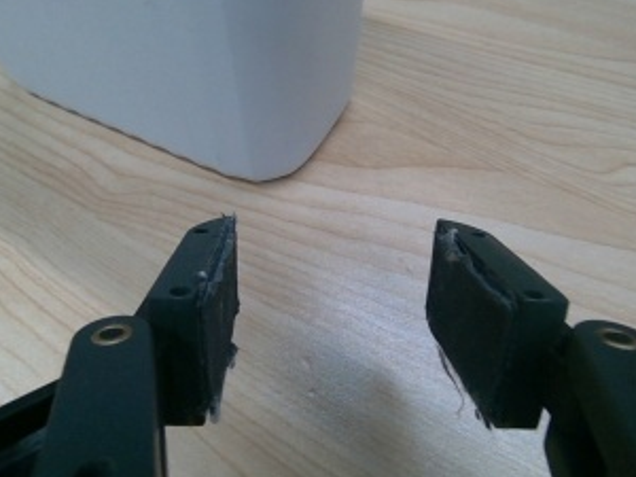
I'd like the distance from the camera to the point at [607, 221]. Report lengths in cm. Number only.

15.9

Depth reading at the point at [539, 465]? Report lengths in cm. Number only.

11.8

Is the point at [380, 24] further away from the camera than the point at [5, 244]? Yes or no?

yes

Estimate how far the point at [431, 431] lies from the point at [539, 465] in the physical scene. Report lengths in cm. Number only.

2.7

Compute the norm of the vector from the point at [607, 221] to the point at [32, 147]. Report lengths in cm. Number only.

21.0

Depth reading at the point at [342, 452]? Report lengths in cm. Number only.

11.8

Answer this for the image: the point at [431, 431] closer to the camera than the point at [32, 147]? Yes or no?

yes

